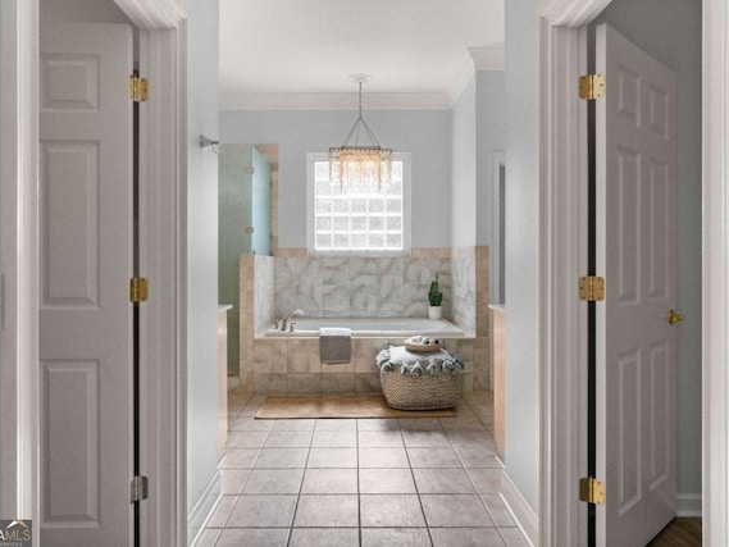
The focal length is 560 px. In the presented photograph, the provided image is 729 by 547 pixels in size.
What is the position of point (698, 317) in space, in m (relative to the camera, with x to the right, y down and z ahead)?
(1.46, 0.19, 2.45)

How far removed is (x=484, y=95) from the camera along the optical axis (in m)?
4.74

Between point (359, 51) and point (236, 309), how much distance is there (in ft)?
7.92

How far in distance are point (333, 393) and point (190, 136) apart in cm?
300

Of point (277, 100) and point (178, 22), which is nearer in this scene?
point (178, 22)

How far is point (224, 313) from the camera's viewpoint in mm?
3169

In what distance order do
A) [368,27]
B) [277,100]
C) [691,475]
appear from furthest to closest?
[277,100] → [368,27] → [691,475]

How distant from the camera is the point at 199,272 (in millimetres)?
2297

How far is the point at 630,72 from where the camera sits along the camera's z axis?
2.03 m

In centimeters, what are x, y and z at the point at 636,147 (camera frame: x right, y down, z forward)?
(100, -46, 206)

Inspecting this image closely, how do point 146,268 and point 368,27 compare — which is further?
point 368,27

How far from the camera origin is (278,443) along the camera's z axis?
3.51m

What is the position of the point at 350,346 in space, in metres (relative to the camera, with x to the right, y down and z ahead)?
(-0.12, 0.61, 4.65)

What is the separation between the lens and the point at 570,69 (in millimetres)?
1955

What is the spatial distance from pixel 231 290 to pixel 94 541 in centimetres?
307

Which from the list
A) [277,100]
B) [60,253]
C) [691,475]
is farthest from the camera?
[277,100]

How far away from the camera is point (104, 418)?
6.40 ft

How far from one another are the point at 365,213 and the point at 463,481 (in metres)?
3.51

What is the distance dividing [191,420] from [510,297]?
4.72 ft

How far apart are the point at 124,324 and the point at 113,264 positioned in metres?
0.21

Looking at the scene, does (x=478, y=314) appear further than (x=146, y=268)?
Yes

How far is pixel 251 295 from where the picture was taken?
478cm

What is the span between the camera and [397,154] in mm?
5812
